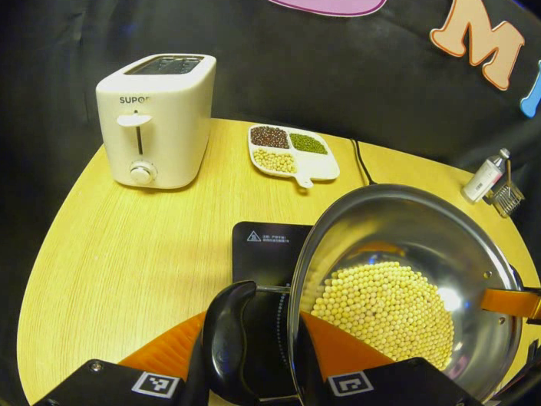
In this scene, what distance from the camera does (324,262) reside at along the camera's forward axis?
187mm

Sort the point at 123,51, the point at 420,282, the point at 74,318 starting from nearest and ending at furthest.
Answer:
the point at 74,318
the point at 420,282
the point at 123,51

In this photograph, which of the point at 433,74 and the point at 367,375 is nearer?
the point at 367,375

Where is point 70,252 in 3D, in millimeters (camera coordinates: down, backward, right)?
(61, -200, -220)

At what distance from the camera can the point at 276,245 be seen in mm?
224

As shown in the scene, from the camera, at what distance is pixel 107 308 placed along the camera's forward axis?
174 millimetres

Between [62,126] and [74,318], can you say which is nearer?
[74,318]

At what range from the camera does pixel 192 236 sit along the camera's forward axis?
0.260m

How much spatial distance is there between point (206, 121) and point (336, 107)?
0.291 m

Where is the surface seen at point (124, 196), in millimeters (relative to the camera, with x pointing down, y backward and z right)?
(-11, -276, -187)

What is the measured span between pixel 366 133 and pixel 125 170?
51.1cm

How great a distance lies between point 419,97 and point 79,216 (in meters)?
0.673

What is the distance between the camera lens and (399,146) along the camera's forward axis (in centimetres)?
56.0

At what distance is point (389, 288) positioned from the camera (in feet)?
0.648

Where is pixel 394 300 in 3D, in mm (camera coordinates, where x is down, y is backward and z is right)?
(101, -189, 116)

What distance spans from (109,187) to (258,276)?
0.792 ft

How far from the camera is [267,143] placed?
16.10 inches

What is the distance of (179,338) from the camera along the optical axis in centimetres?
9.4

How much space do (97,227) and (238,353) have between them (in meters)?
0.241

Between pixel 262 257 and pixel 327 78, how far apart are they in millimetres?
412

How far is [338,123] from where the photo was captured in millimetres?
514

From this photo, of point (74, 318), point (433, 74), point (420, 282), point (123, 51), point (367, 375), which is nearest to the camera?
point (367, 375)
